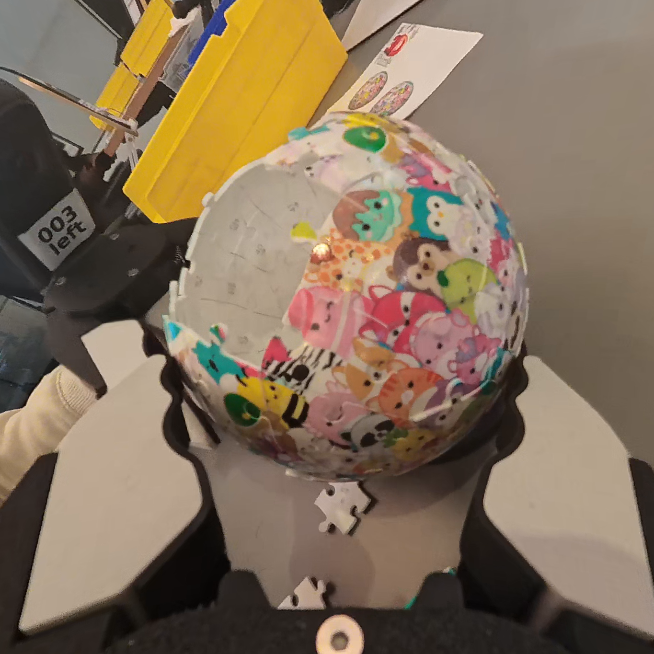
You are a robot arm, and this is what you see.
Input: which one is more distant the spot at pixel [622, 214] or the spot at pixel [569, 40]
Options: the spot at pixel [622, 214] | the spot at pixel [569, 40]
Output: the spot at pixel [569, 40]
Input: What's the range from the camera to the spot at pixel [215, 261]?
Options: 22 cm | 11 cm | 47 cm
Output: 11 cm
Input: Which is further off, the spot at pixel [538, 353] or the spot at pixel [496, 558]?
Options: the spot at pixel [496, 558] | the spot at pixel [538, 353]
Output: the spot at pixel [538, 353]
